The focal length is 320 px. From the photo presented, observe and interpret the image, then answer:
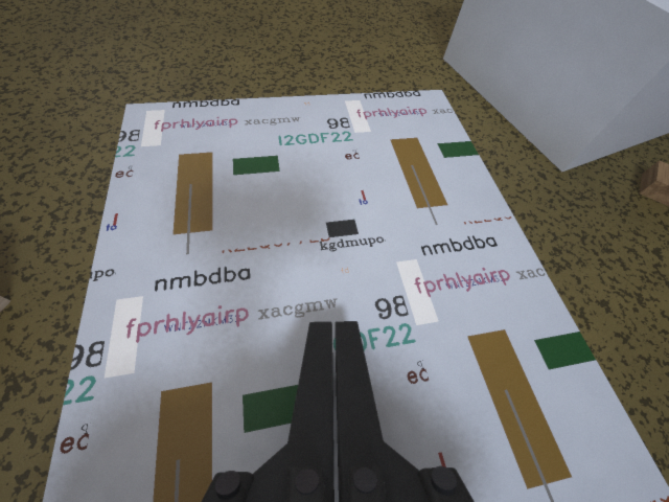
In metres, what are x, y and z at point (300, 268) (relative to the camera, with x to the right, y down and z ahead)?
(-0.016, 0.008, 0.148)

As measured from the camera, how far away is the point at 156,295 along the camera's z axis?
0.448 ft

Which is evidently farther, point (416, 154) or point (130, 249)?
point (416, 154)

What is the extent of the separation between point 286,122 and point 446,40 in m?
0.171

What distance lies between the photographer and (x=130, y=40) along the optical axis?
23.2cm

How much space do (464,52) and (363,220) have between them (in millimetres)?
163

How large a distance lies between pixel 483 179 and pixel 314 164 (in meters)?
0.100

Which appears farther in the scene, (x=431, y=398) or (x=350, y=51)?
(x=350, y=51)

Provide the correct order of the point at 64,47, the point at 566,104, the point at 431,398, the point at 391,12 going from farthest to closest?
the point at 391,12 → the point at 64,47 → the point at 566,104 → the point at 431,398

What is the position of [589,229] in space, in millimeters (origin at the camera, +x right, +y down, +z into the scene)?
(139, -12, 174)

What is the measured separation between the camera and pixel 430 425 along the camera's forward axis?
11.9 cm

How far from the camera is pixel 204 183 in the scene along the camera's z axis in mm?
170

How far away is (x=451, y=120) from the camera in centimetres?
21.2

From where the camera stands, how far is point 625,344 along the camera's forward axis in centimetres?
14.2

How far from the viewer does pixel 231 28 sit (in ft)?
0.821

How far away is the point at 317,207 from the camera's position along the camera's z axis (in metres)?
0.167

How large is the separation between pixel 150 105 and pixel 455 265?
8.01 inches
